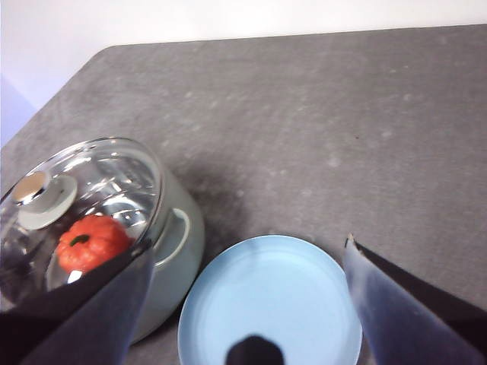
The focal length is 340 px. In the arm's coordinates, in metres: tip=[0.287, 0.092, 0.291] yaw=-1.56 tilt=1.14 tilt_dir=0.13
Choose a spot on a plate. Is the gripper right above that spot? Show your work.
Plate: pixel (281, 297)
Where the gripper would land: below the picture
Offset right in the picture ≈ -0.026 m
Offset up in the picture ≈ 0.103 m
Picture right, in the arm's axes = (cos(yaw), sin(yaw)) = (cos(-1.56), sin(-1.56)) = (0.011, -1.000)
Picture up, in the arm's axes = (-sin(yaw), cos(yaw)) = (1.000, 0.011)
Move = offset right · picture right + offset up · picture up = -0.026 · (0.011, -1.000) + 0.103 · (1.000, 0.011) = (0.103, 0.027) m
Goal = tip + move = (0.287, 0.092) + (0.103, 0.027) = (0.390, 0.119) m
Distance to move = √(0.103² + 0.027²) = 0.106 m
Lined up (within 0.02 m)? 0.106 ≥ 0.02, so no
